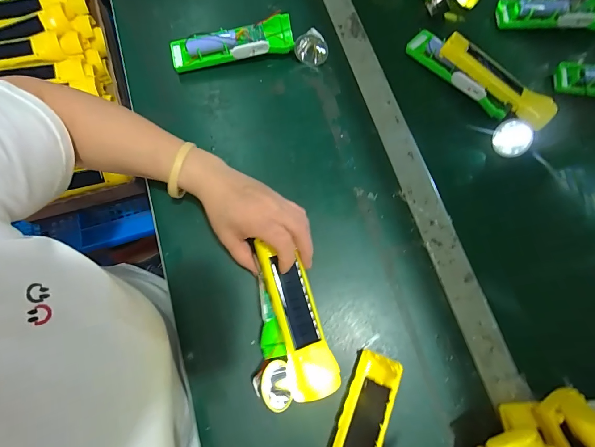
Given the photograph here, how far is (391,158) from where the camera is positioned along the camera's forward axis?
403 millimetres

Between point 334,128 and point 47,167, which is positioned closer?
point 47,167

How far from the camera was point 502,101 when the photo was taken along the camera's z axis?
1.343ft

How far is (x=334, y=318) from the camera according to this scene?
1.158ft

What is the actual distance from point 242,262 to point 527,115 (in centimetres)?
39.7

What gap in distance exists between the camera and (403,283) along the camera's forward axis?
1.193 ft

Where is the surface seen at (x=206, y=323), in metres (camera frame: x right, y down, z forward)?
(-0.101, 0.111, 0.349)

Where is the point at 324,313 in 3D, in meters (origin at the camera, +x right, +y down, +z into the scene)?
(0.030, 0.101, 0.355)

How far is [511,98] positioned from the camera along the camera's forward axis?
1.323ft

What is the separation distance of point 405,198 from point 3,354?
380 millimetres

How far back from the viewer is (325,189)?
1.295 feet

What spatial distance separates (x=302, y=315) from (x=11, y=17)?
0.73 metres

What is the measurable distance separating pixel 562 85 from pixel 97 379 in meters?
0.62

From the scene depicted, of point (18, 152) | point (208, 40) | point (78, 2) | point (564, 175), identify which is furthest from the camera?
point (564, 175)

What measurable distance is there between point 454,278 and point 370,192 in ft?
0.45

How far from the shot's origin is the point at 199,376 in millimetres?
329

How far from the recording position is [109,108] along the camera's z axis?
32.7 centimetres

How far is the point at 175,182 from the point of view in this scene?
0.33 metres

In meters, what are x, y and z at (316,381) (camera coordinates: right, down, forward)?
(0.018, 0.150, 0.299)

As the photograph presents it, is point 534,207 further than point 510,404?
Yes

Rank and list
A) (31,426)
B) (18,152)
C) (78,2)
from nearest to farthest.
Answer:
(31,426), (18,152), (78,2)

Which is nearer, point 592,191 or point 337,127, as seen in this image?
point 337,127

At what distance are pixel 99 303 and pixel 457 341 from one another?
0.34 meters
